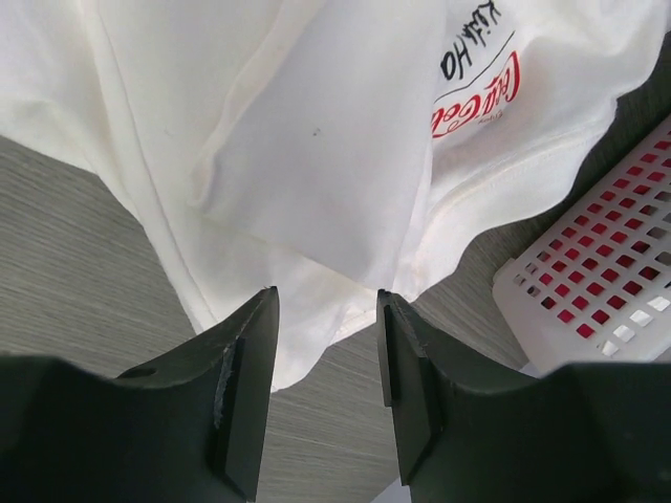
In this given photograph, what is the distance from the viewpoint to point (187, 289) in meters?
0.149

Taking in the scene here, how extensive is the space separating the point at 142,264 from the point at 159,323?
3.5 centimetres

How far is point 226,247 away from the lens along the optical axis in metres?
0.152

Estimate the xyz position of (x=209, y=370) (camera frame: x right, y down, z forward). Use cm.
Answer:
(-2.3, 2.2, 7.4)

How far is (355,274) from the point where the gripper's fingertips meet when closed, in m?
0.024

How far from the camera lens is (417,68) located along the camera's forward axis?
6.04 inches

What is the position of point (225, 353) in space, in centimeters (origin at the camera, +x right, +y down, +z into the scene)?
(-2.3, 2.1, 8.6)

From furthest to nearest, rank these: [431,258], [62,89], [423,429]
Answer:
[431,258] > [62,89] > [423,429]

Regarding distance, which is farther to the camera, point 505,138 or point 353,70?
point 505,138

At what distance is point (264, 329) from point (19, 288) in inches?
4.36

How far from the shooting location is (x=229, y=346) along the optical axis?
9.0 cm

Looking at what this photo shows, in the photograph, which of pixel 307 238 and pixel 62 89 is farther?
pixel 307 238

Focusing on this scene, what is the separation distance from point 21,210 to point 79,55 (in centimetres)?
6.0

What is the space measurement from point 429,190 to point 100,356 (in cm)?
17.3

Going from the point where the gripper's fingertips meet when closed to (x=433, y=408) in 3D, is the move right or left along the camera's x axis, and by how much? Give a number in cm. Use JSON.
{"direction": "right", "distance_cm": 2.0}

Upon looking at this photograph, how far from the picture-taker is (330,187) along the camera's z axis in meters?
0.156

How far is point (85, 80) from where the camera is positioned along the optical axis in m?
0.125

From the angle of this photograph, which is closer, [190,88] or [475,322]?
[190,88]

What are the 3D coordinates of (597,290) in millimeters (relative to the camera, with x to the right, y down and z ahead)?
(139, 21, 218)

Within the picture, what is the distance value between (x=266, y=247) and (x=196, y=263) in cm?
2.6

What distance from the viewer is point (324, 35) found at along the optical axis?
13.6 cm

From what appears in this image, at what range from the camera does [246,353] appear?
93 millimetres

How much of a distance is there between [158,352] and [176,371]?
144mm

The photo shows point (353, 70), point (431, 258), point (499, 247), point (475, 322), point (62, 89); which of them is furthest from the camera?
point (475, 322)

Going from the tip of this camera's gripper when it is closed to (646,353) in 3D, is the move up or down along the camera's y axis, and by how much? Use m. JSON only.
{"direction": "down", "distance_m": 0.029}

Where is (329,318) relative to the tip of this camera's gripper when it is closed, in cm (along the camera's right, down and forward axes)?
(0.0, 1.1, 3.2)

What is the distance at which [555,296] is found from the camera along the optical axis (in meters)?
0.234
